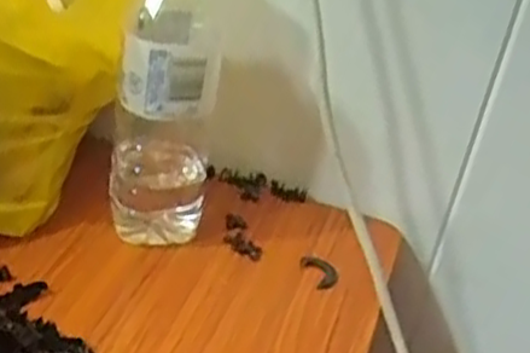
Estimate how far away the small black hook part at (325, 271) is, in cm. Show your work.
Opposite edges: (307, 255), (331, 288)
Actual span: about 2.7 cm
Apparent span = sqrt((331 - 307)^2 + (288 - 255)^2) = 41 px
Focal length: about 840 px
Depth = focal length * actual span / apparent span = 840 * 2.7 / 41 = 55.3 cm
